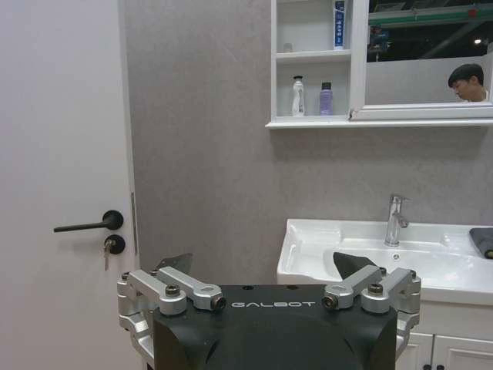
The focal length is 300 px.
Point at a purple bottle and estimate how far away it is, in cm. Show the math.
Pixel: (326, 94)
Edge pixels: (326, 82), (326, 115)
Apparent span = 115 - 82 = 33 px
True span: about 11.5 cm
Depth = focal length * true span / apparent span = 300 * 11.5 / 33 = 104.5 cm
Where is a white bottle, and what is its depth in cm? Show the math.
Pixel: (298, 90)
Edge pixels: (298, 75), (298, 116)
Apparent span = 116 - 75 = 41 px
True span: about 14.3 cm
Depth = focal length * true span / apparent span = 300 * 14.3 / 41 = 104.6 cm
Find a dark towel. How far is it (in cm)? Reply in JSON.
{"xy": [481, 235], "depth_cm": 103.0}
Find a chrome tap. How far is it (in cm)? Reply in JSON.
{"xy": [397, 221], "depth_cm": 106.1}
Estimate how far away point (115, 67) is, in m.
0.679
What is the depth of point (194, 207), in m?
1.283
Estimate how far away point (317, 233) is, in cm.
115.8
